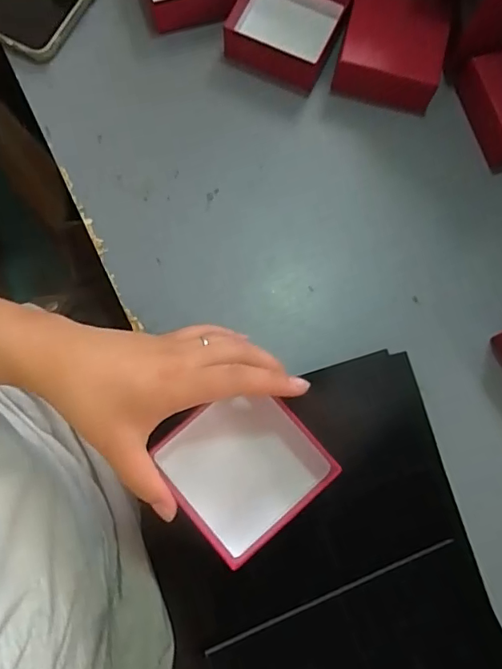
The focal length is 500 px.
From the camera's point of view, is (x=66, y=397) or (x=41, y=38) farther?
(x=41, y=38)

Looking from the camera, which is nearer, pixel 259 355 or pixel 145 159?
pixel 259 355

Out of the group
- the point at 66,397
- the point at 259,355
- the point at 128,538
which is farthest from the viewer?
the point at 128,538

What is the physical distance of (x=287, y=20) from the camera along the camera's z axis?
18.97 inches

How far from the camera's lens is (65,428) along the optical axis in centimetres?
42.6

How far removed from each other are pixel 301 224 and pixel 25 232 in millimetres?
692

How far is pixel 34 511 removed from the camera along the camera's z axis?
332 mm

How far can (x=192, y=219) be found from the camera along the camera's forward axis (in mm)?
477

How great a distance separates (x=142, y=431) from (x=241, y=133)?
0.288 m

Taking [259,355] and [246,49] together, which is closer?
[259,355]

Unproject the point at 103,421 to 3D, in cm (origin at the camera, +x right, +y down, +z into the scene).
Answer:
(-8.4, 4.9, 28.5)

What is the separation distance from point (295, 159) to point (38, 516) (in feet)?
1.160

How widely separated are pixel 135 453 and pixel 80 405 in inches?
1.65

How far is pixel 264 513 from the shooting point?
317 mm

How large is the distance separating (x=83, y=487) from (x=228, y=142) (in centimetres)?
31.9

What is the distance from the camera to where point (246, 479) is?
1.072 feet

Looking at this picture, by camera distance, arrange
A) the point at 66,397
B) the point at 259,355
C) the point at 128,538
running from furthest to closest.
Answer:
1. the point at 128,538
2. the point at 259,355
3. the point at 66,397

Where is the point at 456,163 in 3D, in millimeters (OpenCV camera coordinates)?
(186, -155, 451)

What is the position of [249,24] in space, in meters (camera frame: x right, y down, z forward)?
(-0.002, -0.294, 0.473)

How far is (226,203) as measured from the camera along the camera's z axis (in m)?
0.469

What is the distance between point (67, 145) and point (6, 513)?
301 millimetres

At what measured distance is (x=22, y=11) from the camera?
450 mm

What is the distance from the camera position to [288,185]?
462mm
